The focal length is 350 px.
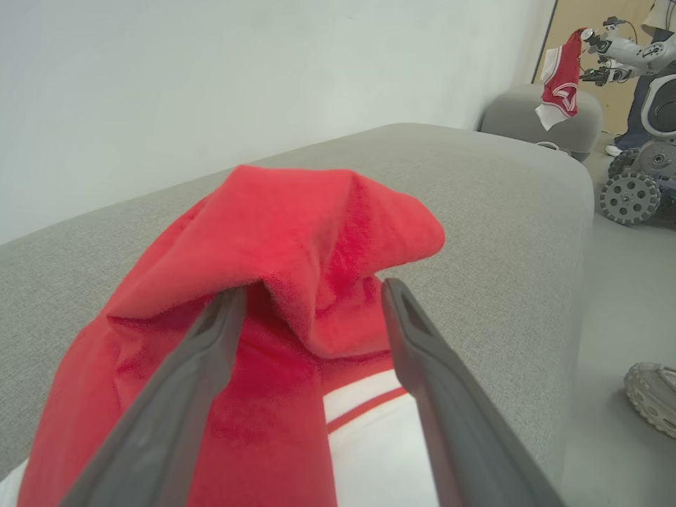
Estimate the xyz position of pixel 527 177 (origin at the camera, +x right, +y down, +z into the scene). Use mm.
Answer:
(304, -122, 576)

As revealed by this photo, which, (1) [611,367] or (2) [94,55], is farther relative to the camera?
(1) [611,367]

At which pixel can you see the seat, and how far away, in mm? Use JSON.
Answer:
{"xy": [508, 212], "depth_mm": 445}

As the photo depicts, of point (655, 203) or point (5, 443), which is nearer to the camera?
point (5, 443)

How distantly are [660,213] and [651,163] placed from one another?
18.9 cm

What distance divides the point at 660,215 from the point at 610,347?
0.890 meters

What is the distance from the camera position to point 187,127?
1.772ft

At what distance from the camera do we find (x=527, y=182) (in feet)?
1.812

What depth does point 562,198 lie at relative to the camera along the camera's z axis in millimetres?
529

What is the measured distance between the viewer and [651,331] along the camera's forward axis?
0.812 meters

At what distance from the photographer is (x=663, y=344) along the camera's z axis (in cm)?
77.6

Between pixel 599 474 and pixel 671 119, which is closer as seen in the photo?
pixel 599 474

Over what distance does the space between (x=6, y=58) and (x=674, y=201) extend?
5.876 feet

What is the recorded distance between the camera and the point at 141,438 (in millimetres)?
59

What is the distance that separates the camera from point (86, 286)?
23.2cm

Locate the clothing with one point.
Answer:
(298,233)

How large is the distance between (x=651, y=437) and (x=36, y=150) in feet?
3.281

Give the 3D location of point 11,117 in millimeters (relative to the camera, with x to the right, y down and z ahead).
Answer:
(-357, -149, 367)

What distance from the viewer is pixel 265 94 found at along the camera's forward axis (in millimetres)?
639
